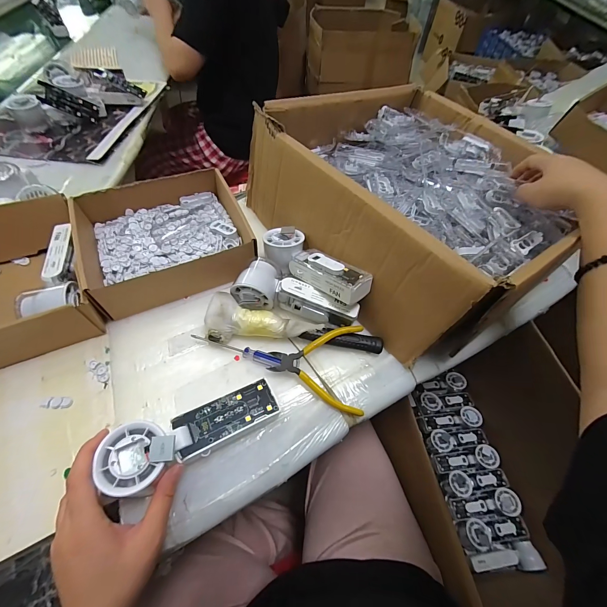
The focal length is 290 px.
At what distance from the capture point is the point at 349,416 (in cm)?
34.0

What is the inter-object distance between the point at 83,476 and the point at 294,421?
192mm

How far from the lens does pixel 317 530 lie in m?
0.467

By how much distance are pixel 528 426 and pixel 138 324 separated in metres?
0.881

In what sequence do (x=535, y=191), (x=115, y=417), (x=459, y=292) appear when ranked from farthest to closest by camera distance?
1. (x=535, y=191)
2. (x=115, y=417)
3. (x=459, y=292)

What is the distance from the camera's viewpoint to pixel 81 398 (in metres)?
0.330

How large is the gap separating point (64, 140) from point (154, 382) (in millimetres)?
629

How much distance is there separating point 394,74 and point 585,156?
5.060 feet

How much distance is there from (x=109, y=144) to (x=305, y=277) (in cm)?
56.6

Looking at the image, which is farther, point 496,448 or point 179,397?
point 496,448

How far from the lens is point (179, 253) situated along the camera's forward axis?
436mm

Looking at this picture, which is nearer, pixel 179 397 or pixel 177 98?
pixel 179 397

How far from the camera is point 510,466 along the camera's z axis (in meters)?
0.774

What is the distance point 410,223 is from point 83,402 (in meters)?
0.411

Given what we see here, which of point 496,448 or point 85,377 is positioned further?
point 496,448

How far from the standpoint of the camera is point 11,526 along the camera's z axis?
0.269 metres

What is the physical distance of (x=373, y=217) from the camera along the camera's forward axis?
0.322 metres

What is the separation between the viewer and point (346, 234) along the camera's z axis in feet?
1.185

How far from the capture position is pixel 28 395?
1.089 ft

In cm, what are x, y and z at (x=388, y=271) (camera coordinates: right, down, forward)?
(9.8, -3.6, 33.6)

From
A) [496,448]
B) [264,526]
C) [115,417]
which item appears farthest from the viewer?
[496,448]

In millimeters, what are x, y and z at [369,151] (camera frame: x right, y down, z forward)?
(115, -265, 508)

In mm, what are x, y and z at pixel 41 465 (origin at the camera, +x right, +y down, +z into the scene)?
(-265, 164, 295)
